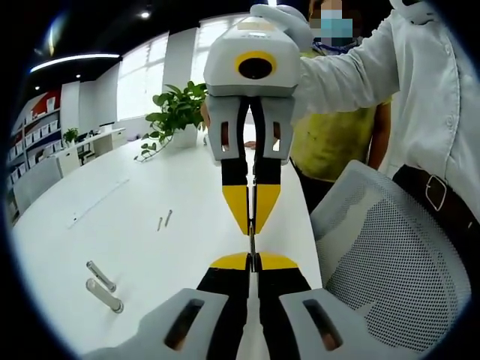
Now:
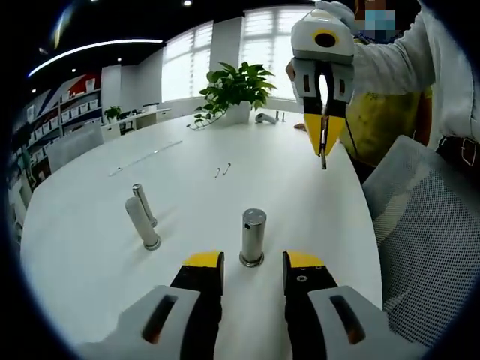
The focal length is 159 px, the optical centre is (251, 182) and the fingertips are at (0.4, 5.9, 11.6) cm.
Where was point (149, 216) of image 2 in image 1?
[107, 282]
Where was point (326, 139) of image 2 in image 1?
[255, 213]
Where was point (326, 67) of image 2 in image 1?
[255, 104]
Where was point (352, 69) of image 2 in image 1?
[291, 103]
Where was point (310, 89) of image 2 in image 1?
[230, 145]
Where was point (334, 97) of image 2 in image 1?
[265, 153]
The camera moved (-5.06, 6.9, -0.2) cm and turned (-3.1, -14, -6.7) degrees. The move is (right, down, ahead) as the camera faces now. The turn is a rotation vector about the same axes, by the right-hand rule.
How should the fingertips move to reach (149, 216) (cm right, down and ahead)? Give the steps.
In image 1: (107, 282)
Lens distortion: too large to triangulate
Depth ≈ 17.6 cm
Right of the camera ≈ -13.5 cm
Down from the camera ≈ 4.5 cm
Offset = (right, down, depth) − fingertips = (-13.5, 4.5, 17.6) − (0.4, 5.9, 11.6) = (-13.9, -1.4, 6.0) cm
Is that point where the fingertips would close? no
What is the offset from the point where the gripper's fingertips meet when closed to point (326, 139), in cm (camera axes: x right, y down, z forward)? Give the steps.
In image 1: (255, 213)
Lens distortion: significant, but it mostly cancels in the depth
With the camera's turn undone = (255, 213) rotated by (3.1, 14, 6.7) degrees = (291, 208)
Shift in y = 208 − 139 = 69 px
Pixels from centre = 208 − 182 = 26 px
Depth = (focal length × move down − pixels from centre × move ahead) ÷ shift = (159 × 6.9 − 26 × (-0.2)) ÷ 69 = (1097.1 − (-5.2)) ÷ 69 = 1102.3 ÷ 69 = 16.0 cm
Right of the camera ≈ 8.4 cm
Down from the camera ≈ -4.8 cm
Offset = (right, down, depth) − fingertips = (8.4, -4.8, 16.0) − (0.4, 5.9, 11.6) = (8.0, -10.7, 4.4) cm
Is that point where the fingertips would close? no
